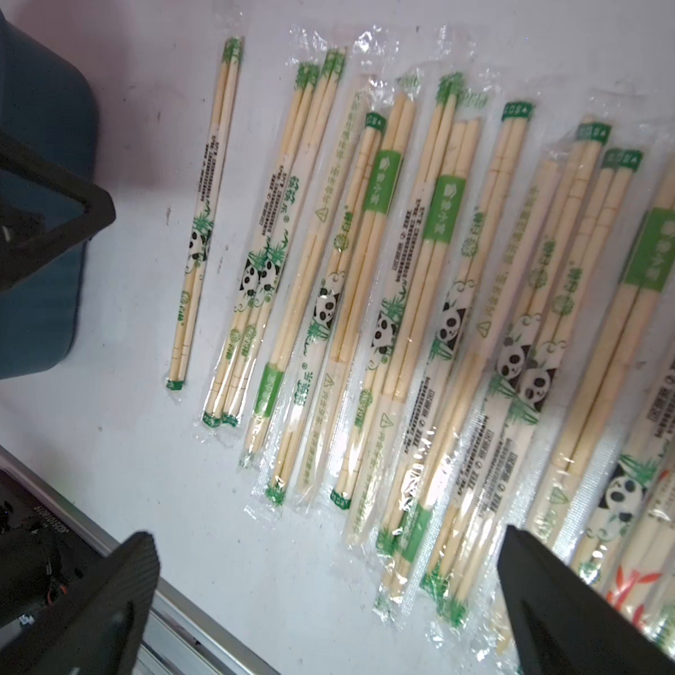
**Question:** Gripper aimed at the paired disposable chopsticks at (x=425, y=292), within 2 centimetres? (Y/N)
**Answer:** N.

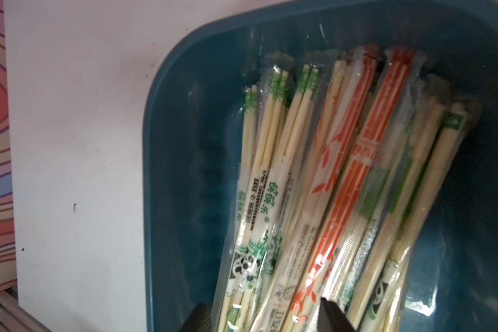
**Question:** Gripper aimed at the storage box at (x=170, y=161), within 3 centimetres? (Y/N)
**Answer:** N.

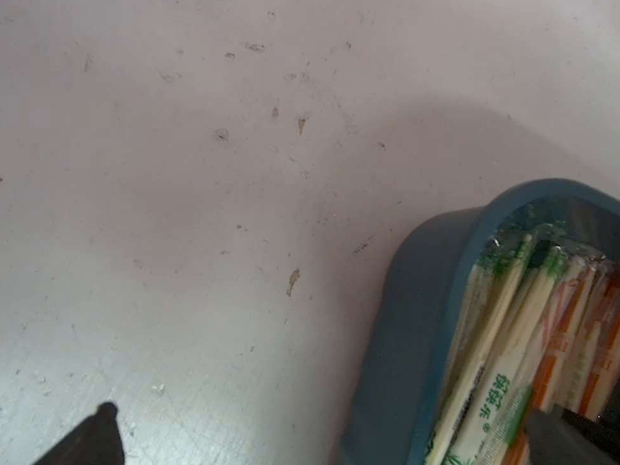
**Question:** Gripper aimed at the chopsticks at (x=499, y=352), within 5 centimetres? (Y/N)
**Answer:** N.

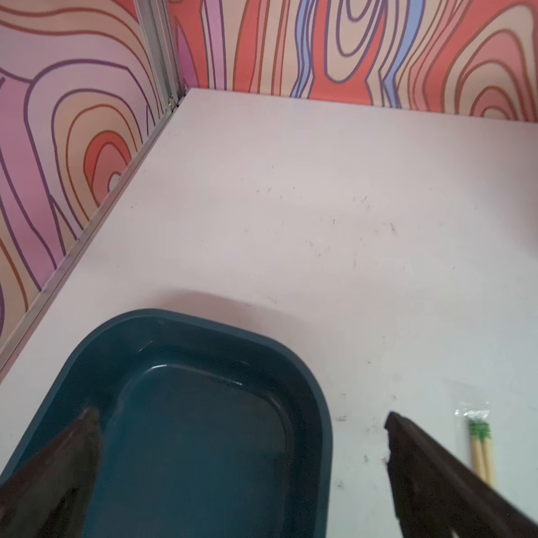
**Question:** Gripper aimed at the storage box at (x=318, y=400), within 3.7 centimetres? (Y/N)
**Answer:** N.

